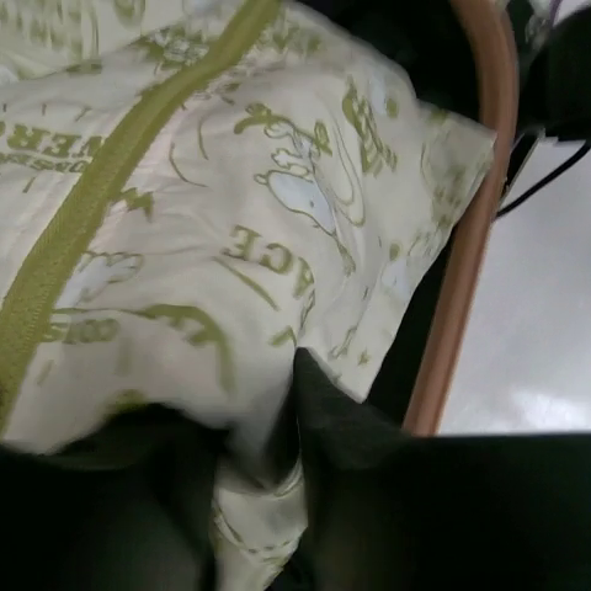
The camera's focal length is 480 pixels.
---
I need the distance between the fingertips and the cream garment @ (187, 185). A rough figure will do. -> 57mm.
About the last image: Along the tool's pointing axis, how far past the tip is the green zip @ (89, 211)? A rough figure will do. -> 33mm.
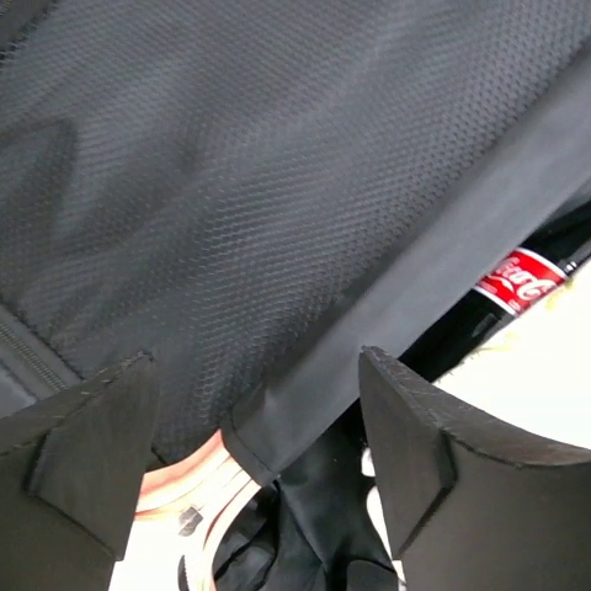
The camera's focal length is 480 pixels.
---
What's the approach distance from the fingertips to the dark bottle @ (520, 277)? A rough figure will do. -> 85mm.
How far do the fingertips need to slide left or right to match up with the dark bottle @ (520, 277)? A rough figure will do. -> 133mm to the right.
